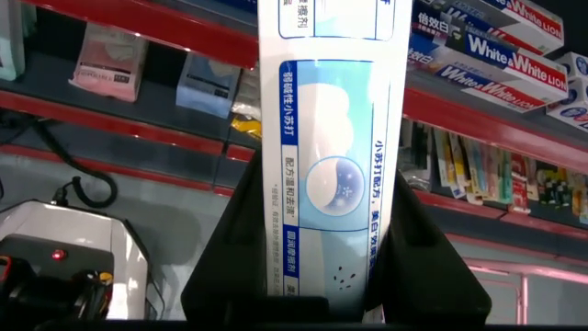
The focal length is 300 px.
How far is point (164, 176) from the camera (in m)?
1.014
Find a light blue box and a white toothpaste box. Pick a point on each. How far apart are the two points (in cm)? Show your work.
Light blue box: pixel (209, 79), depth ≈ 65.9 cm
White toothpaste box: pixel (333, 41), depth ≈ 6.9 cm
Offset in the image plane ≈ 24.6 cm
Depth offset = 65.9 - 6.9 = 59.0 cm
Total distance = sqrt(offset in the image plane^2 + depth offset^2) = sqrt(24.6^2 + 59.0^2) = 63.9 cm
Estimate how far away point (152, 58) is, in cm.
66.8
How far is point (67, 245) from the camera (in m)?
0.826
